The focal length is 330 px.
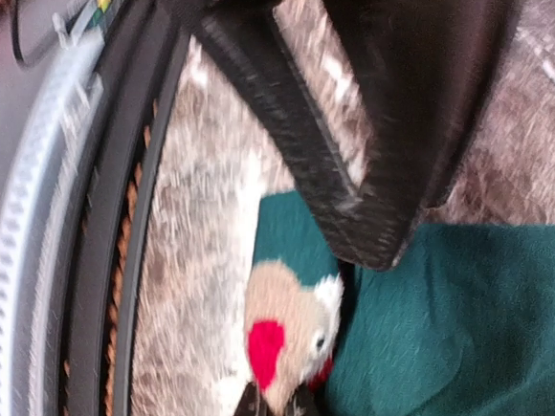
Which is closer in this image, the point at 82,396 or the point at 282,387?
the point at 282,387

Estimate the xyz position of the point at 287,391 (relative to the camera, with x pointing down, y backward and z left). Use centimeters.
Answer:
(3.9, -6.2, -0.2)

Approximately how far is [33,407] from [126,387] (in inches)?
3.14

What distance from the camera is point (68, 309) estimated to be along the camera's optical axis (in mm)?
116

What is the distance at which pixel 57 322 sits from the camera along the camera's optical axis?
117mm

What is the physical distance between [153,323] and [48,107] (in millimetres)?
108

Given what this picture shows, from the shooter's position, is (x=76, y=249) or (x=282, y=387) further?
(x=76, y=249)

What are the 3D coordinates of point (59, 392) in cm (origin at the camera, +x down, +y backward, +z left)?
(9.1, -11.8, 10.5)

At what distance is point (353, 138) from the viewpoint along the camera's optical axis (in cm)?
9.1

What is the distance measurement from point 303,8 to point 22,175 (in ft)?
0.467

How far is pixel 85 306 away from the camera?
0.114 metres

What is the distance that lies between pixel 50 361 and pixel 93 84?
0.129 metres

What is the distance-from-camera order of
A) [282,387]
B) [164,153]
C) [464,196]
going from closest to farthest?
1. [282,387]
2. [464,196]
3. [164,153]

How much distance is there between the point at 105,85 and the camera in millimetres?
114

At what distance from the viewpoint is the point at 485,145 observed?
8.3 centimetres

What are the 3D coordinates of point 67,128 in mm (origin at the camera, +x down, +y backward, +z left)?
(-34, -118, 90)

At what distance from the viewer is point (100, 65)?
11.5 centimetres

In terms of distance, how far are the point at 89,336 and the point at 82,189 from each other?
2.38 inches

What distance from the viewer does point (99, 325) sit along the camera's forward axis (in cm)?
11.2

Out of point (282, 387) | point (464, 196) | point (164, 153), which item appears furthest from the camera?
point (164, 153)

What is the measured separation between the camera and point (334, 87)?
3.69 inches

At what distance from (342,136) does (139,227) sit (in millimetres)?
74
